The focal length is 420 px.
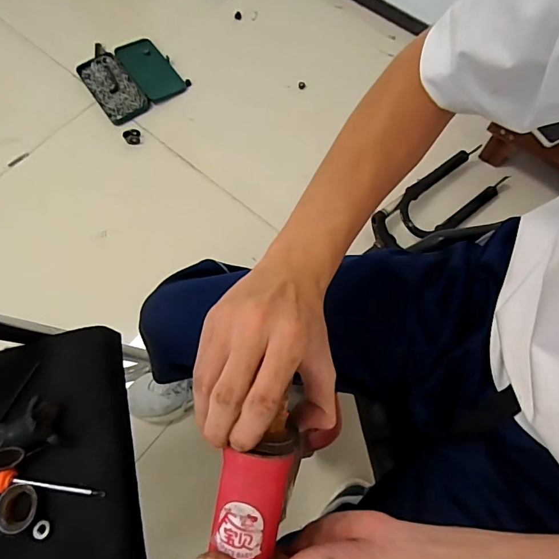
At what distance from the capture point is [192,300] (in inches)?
18.27

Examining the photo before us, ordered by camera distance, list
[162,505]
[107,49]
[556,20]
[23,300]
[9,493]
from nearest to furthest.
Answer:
[556,20], [9,493], [162,505], [23,300], [107,49]

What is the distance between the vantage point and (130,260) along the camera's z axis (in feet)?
3.489

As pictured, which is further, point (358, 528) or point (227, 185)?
point (227, 185)

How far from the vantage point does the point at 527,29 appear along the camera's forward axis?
246 millimetres

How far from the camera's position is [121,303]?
1037 mm

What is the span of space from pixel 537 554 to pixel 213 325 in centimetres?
25.2

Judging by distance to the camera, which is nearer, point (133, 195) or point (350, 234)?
point (350, 234)

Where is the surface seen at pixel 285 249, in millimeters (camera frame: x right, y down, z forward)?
(4, -23, 313)

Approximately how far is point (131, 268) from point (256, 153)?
0.464m

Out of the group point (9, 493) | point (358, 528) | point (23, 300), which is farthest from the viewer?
point (23, 300)

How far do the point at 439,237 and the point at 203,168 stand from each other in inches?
28.32

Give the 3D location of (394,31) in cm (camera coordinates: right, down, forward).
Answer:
(35.4, -76.6, 126.1)

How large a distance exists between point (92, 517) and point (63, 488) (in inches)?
1.70

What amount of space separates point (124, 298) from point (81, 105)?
0.588m

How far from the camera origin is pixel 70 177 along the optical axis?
1.069m

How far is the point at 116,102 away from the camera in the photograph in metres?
1.172

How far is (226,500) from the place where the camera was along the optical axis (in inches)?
10.39

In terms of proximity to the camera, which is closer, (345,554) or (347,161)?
(345,554)

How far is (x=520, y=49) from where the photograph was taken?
255mm

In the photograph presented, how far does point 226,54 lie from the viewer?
1.248 m

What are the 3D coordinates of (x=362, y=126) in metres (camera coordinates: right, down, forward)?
(0.065, -0.121, 0.326)

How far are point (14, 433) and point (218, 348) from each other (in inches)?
12.77
